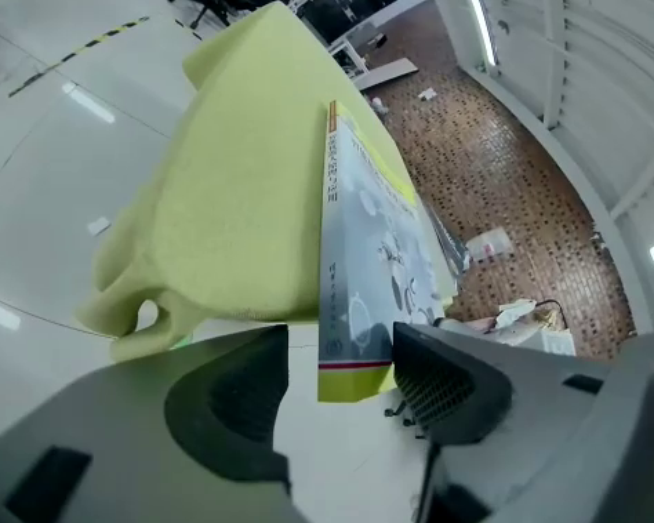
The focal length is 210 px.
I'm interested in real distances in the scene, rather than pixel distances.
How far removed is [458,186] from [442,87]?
2271 mm

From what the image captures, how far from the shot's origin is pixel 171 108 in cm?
77.9

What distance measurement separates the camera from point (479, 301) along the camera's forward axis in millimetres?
2045

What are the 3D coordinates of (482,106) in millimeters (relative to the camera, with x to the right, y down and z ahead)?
(2495, -2394, 2255)

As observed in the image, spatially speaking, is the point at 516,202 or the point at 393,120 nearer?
the point at 516,202

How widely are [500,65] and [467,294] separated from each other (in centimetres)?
386.6

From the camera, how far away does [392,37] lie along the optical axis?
388.0cm

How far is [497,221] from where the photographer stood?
2037 millimetres

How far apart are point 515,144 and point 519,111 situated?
684 mm

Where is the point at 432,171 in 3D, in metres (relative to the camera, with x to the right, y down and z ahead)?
(1.564, -1.294, 2.669)

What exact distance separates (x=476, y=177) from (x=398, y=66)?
3.544 m

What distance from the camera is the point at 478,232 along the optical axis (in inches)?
85.51

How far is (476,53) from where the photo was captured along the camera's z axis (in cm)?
205.8

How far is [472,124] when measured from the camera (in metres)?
2.345

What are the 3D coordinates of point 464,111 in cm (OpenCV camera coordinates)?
(225.2, -239.4, 244.7)

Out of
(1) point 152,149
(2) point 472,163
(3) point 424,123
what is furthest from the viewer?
(3) point 424,123

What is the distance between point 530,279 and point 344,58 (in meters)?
6.153

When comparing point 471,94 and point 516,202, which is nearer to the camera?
point 516,202

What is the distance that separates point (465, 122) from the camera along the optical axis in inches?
95.16

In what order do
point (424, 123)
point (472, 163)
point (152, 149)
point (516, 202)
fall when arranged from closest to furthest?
point (152, 149)
point (516, 202)
point (472, 163)
point (424, 123)

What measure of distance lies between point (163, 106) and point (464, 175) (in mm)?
3222

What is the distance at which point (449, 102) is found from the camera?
103.46 inches

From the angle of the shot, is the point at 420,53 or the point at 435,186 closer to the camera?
the point at 435,186
